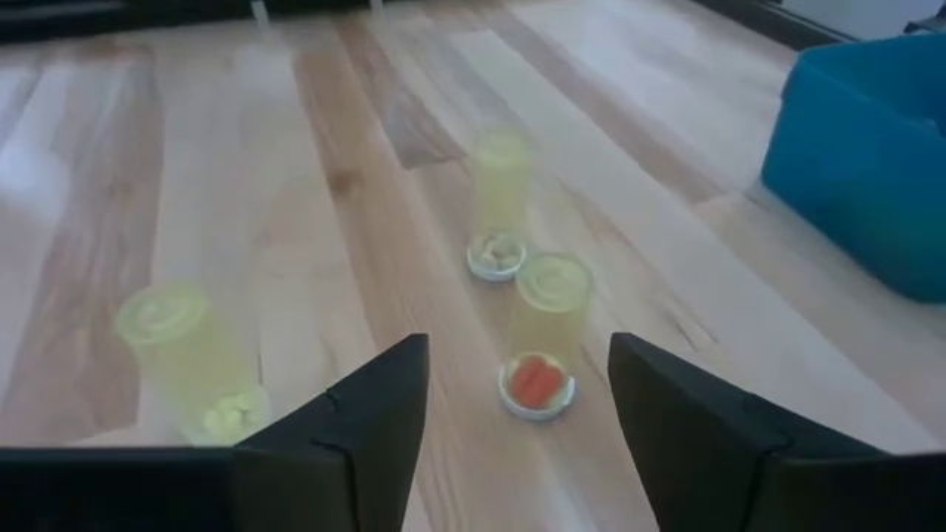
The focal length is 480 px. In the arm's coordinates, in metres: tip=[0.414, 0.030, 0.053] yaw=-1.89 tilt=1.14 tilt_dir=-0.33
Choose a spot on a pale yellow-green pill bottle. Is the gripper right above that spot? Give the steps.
Pale yellow-green pill bottle: pixel (500, 155)
Where the gripper would land: (501, 472)
Offset right in the image ≈ -0.001 m
Offset up in the image ≈ 0.095 m
Image right, in the arm's axes = (cos(yaw), sin(yaw)) = (cos(-1.89), sin(-1.89)) = (-0.314, -0.949)
Image up, in the arm's axes = (-sin(yaw), cos(yaw)) = (0.949, -0.314)
Move = offset right * image right + offset up * image up = -0.001 * (-0.314, -0.949) + 0.095 * (0.949, -0.314) = (0.090, -0.029) m
New position = tip + move = (0.414, 0.030) + (0.090, -0.029) = (0.504, 0.001) m
Length of the move = sqrt(0.090^2 + (-0.029)^2) = 0.095 m
Lined up (within 0.02 m)? 0.095 >= 0.02, so no
